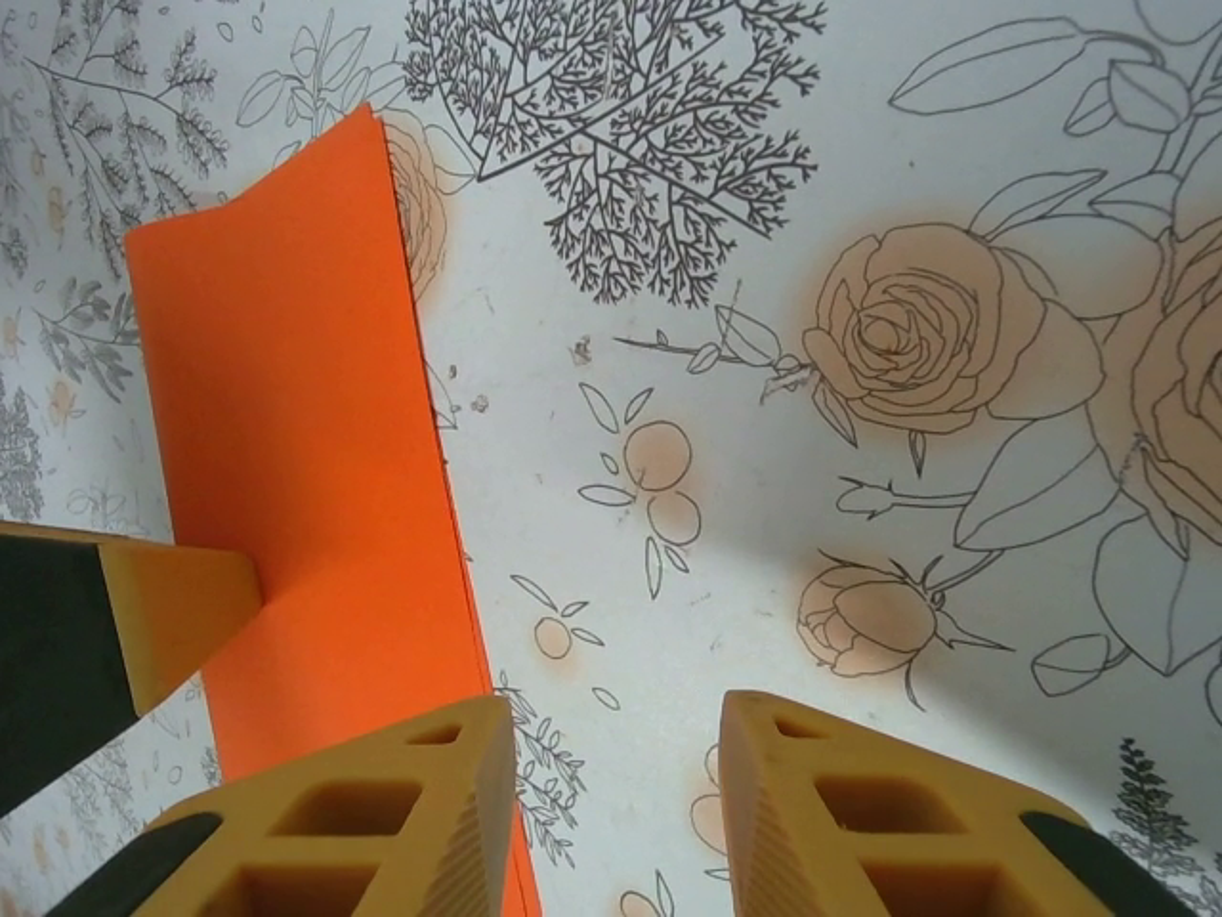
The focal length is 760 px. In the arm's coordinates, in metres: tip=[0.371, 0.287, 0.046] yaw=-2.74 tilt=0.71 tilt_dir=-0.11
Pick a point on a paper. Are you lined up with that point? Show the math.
Paper: pixel (306, 476)
Spot straight below the gripper: (731, 656)
Error right in the image ~ -0.107 m
Error up in the image ~ 0.020 m
Image right, in the arm's axes = (cos(yaw), sin(yaw)) = (cos(-2.74), sin(-2.74)) = (-0.920, -0.391)
Image up, in the arm's axes = (-sin(yaw), cos(yaw)) = (0.391, -0.920)
Move = error right * image right + error up * image up = -0.107 * (-0.920, -0.391) + 0.020 * (0.391, -0.920) = (0.106, 0.023) m
Target = tip + move = (0.371, 0.287) + (0.106, 0.023) = (0.477, 0.310) m
Length of the move = sqrt(0.106**2 + 0.023**2) = 0.108 m
Lined up (within 0.02 m)? 0.108 >= 0.02, so no
